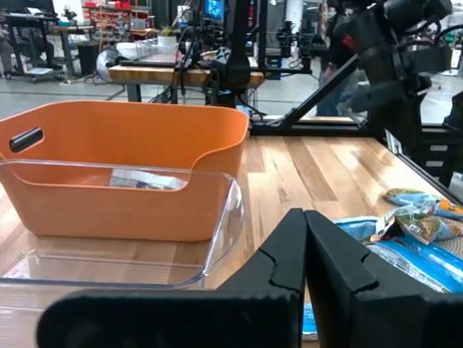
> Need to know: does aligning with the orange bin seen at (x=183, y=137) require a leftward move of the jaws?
Yep.
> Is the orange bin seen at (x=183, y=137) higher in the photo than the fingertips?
Yep.
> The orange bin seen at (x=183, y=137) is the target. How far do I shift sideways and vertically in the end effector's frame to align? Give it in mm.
It's 162 millimetres left and 70 millimetres down.
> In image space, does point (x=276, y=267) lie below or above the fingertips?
Point (x=276, y=267) appears below the fingertips in the picture.
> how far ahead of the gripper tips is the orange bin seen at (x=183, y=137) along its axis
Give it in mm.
The orange bin seen at (x=183, y=137): 400 millimetres.
